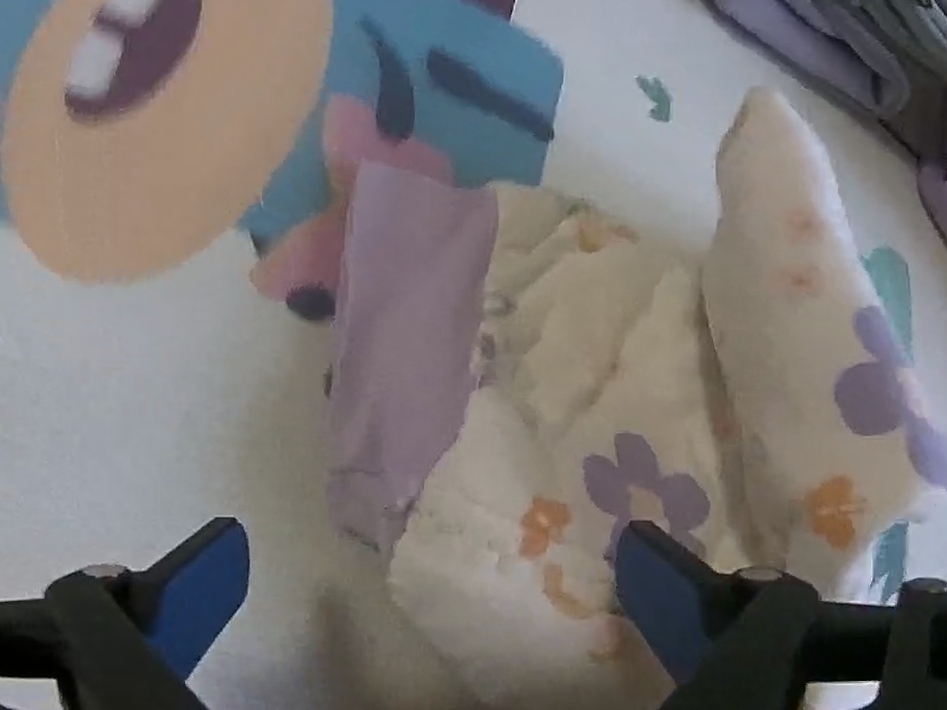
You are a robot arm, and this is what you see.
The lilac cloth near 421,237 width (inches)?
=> Just about 1.7 inches.
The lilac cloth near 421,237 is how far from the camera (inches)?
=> It's roughly 9.9 inches from the lens.
